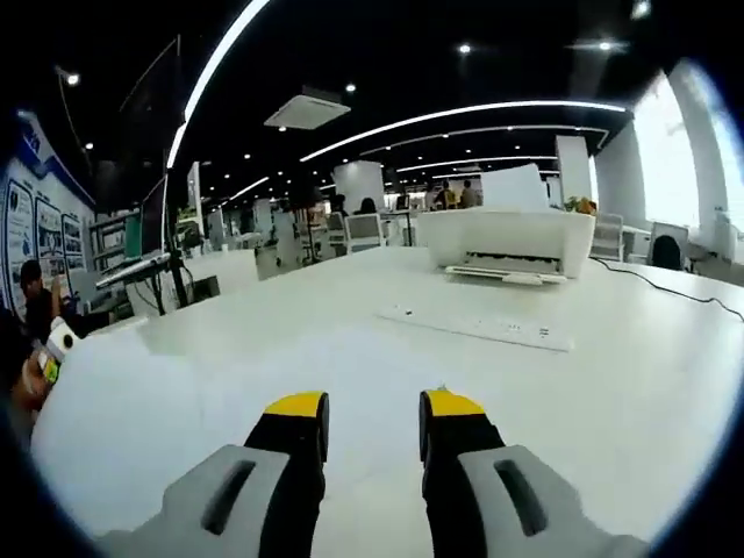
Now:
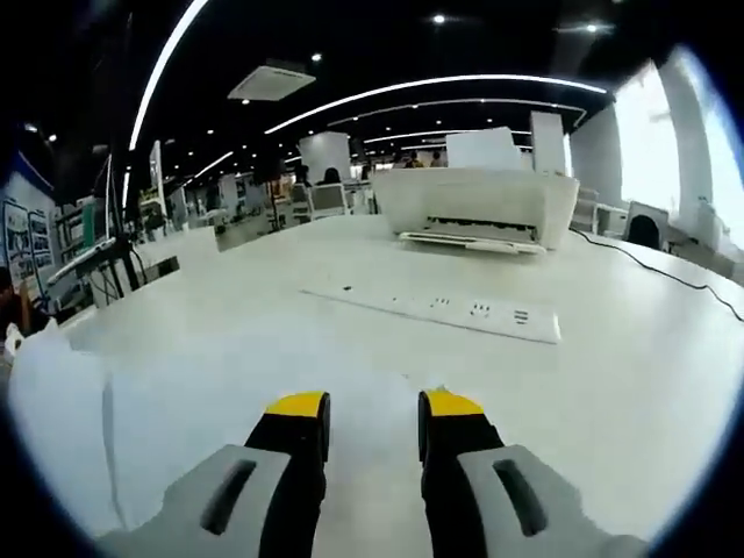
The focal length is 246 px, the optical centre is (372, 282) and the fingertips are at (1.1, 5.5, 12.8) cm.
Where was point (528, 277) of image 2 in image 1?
[552, 303]
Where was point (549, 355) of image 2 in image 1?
[564, 366]
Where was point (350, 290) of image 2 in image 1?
[410, 314]
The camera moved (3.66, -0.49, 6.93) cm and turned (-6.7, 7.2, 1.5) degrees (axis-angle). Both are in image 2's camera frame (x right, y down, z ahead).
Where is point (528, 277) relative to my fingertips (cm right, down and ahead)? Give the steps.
Match in image 1: (552, 303)
Lens distortion: too large to triangulate
Estimated depth ≈ 29.1 cm
Right of the camera ≈ 21.5 cm
Down from the camera ≈ -0.7 cm
From the fingertips = (right, down, depth) − fingertips = (21.5, -0.7, 29.1) − (1.1, 5.5, 12.8) = (20.4, -6.2, 16.3) cm
If I closed now, would that point be between the fingertips? no
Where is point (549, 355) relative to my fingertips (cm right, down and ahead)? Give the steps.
Match in image 1: (564, 366)
Lens distortion: too large to triangulate
Estimated depth ≈ 15.3 cm
Right of the camera ≈ 14.1 cm
Down from the camera ≈ 5.8 cm
From the fingertips = (right, down, depth) − fingertips = (14.1, 5.8, 15.3) − (1.1, 5.5, 12.8) = (13.0, 0.3, 2.5) cm
If I closed now, would that point be between the fingertips? no
